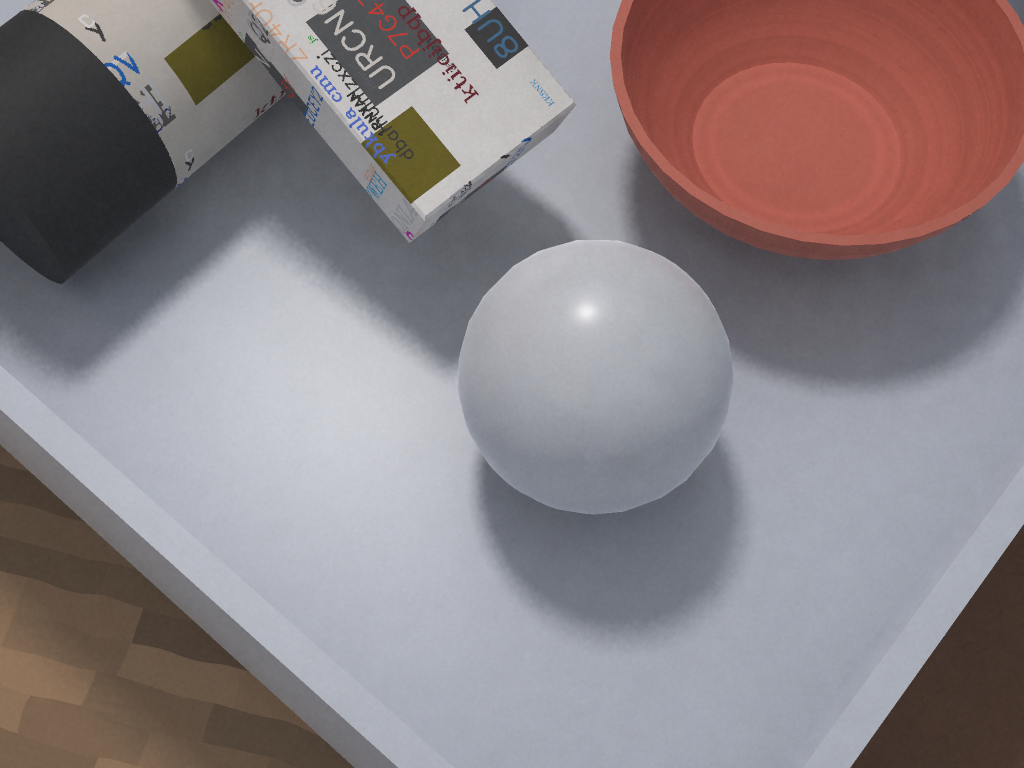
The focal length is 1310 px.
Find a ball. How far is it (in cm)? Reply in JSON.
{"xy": [595, 376], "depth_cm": 28.6}
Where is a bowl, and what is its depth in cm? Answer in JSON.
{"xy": [824, 115], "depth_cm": 39.3}
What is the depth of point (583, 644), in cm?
32.4
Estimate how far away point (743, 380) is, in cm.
35.7
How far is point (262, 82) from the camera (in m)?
0.359
